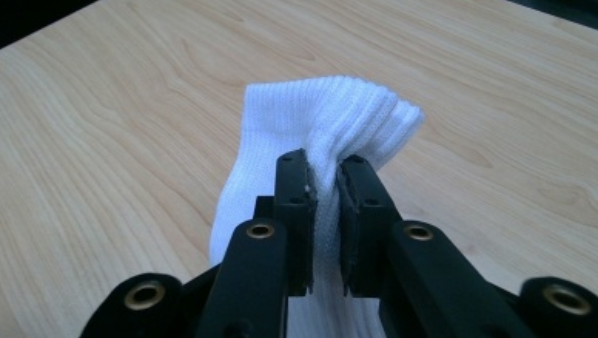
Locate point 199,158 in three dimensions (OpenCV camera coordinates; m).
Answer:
(-0.073, -0.008, 0.243)

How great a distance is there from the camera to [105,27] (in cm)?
35.4

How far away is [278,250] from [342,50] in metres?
0.263

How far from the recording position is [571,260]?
0.595ft

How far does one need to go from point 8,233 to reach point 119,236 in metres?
0.082

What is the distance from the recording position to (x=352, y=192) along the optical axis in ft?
0.286

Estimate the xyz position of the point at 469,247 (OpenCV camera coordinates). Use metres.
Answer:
(0.096, 0.044, 0.190)

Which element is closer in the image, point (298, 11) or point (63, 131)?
point (63, 131)

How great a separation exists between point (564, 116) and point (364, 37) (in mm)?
165

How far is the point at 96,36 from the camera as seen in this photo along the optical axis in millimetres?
347

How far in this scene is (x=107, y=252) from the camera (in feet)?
0.681

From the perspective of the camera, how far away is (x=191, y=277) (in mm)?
194

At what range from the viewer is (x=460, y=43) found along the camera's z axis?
0.286 meters

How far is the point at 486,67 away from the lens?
0.268 meters

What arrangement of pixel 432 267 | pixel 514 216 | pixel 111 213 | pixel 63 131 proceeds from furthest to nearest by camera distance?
1. pixel 63 131
2. pixel 111 213
3. pixel 514 216
4. pixel 432 267

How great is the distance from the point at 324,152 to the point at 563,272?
0.529 feet

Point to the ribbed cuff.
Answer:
(336, 111)
